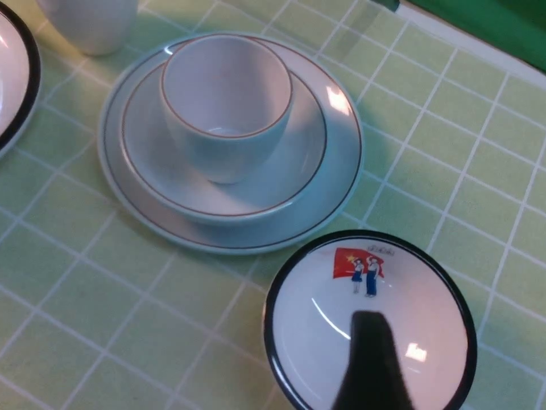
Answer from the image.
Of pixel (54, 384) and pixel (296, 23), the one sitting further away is pixel (296, 23).
